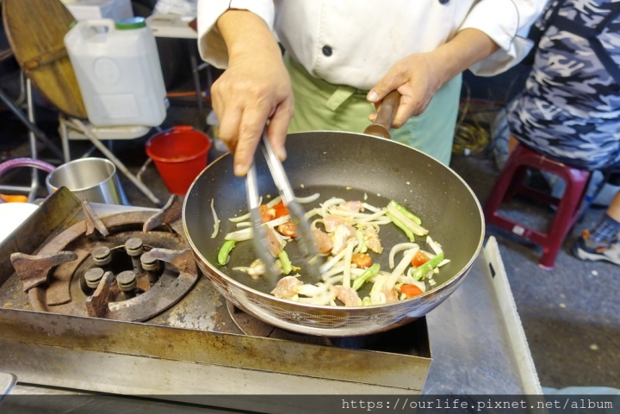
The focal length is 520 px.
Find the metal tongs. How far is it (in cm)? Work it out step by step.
Location: (294, 213)
Endpoints: (263, 133), (313, 281)
Size in pixels = sqrt((313 - 263)^2 + (281 - 133)^2) = 156 px
Real size: about 18.5 cm
Distance = focal length * real size / size in pixels = 520 * 18.5 / 156 = 61.7 cm
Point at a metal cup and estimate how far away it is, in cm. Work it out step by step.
Location: (89, 181)
Endpoints: (49, 173), (121, 188)
Size in pixels = sqrt((121 - 49)^2 + (188 - 173)^2) = 74 px
Real size: about 15.8 cm
Distance = focal length * real size / size in pixels = 520 * 15.8 / 74 = 111.0 cm
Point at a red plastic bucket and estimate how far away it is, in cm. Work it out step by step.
Location: (179, 156)
Endpoints: (174, 193), (183, 125)
Size in pixels = sqrt((183 - 174)^2 + (193 - 125)^2) = 69 px
Real size: about 18.5 cm
Distance = focal length * real size / size in pixels = 520 * 18.5 / 69 = 139.4 cm
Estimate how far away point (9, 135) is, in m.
1.651
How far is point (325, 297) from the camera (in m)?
0.629
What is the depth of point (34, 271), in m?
0.621
